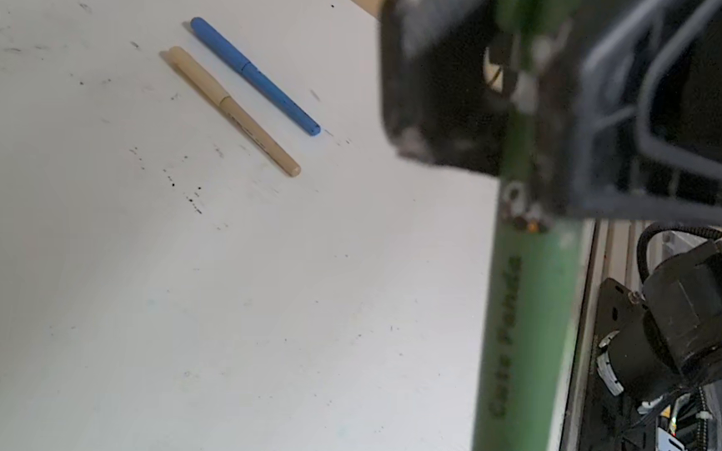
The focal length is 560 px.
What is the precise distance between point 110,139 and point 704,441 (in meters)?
0.535

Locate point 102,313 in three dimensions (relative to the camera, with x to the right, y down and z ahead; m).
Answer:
(-0.142, 0.047, 0.367)

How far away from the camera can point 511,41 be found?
0.062 meters

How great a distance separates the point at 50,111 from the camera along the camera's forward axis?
43.6 cm

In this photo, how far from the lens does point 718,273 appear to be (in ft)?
1.201

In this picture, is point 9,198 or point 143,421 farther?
point 9,198

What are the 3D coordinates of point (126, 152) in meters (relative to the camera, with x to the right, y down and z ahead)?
(-0.155, -0.048, 0.436)

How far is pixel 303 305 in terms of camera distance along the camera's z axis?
410 millimetres

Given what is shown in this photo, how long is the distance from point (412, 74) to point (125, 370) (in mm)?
336

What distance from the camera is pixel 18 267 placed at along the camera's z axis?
0.367m

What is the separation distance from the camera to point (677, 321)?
37.3 cm

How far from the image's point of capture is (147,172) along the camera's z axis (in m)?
0.432

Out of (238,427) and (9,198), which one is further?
(9,198)

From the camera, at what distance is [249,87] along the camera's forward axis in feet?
1.697

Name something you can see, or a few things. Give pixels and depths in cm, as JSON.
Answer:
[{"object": "green pen", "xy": [516, 333], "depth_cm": 6.8}, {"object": "blue pen", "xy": [253, 75], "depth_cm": 51.5}]

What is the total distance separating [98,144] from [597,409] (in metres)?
0.411

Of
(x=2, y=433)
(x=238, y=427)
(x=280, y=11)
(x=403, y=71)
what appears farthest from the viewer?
(x=280, y=11)

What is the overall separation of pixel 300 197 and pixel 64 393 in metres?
0.195
